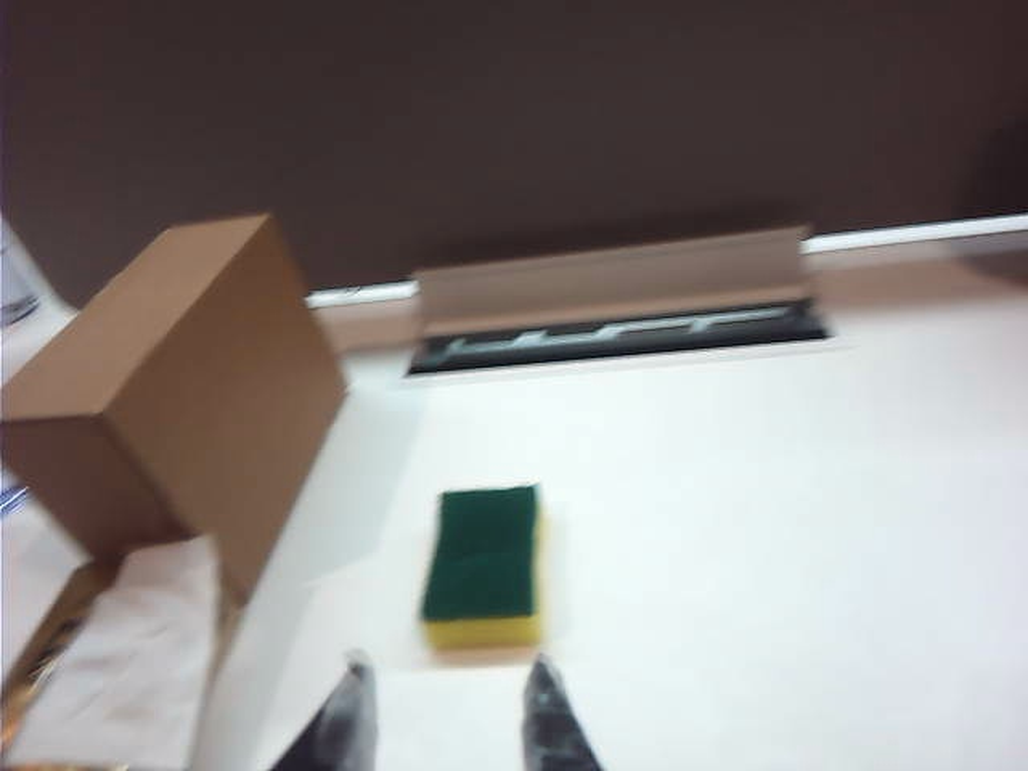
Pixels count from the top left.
Of the two sideways gaps around the cardboard box at (169, 418), is the gap to the left border the larger one? Format: JSON
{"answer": "no"}

Which half of the photo would a careless crop have to discard to lose the cardboard box at (169, 418), right or left? Format: JSON
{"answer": "left"}

